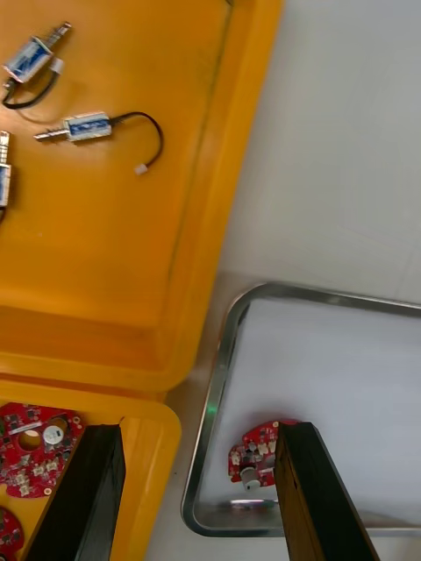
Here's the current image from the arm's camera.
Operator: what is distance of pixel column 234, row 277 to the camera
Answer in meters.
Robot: 0.301
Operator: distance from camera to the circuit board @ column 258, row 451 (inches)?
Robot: 12.9
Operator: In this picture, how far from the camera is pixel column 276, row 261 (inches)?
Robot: 12.0
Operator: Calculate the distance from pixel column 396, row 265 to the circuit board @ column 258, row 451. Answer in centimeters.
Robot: 22.3
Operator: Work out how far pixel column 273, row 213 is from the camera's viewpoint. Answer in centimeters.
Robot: 29.4
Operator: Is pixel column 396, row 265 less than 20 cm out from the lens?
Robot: No
